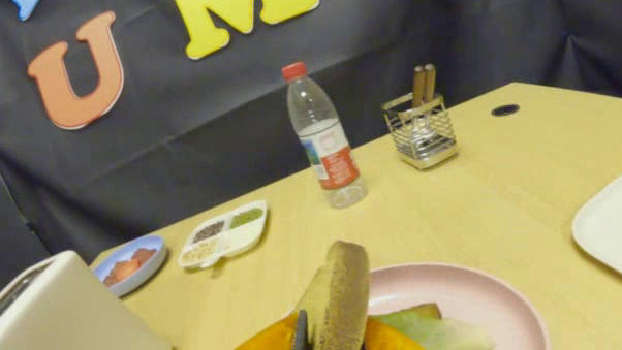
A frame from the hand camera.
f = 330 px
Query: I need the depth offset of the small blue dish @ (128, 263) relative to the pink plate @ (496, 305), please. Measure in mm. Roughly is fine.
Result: 354 millimetres.
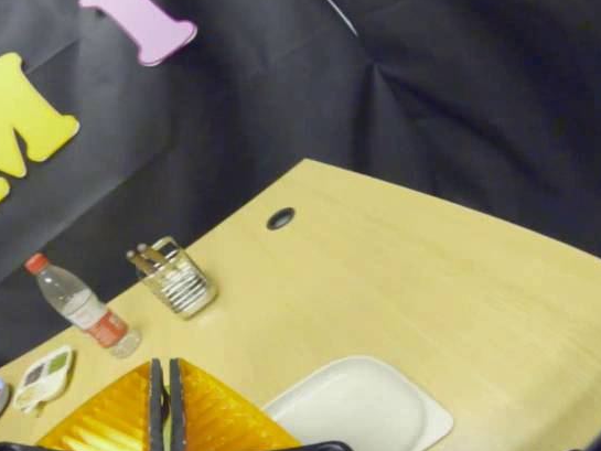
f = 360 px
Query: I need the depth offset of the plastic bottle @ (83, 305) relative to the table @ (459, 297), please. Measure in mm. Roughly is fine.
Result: 119 millimetres.
